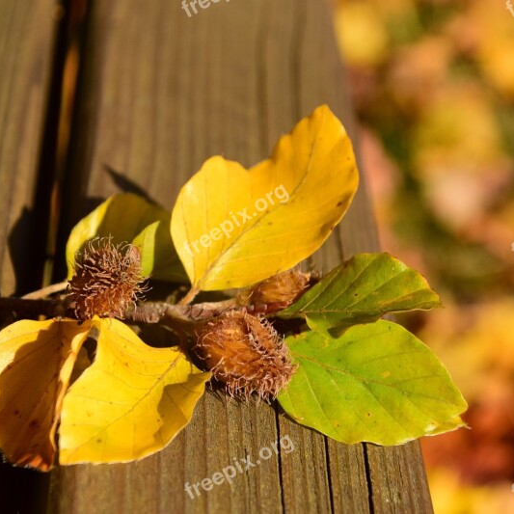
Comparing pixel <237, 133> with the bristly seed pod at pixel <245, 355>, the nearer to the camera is the bristly seed pod at pixel <245, 355>.
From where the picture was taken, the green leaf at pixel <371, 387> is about 262 mm away.
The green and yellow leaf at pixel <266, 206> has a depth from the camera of 281 mm.
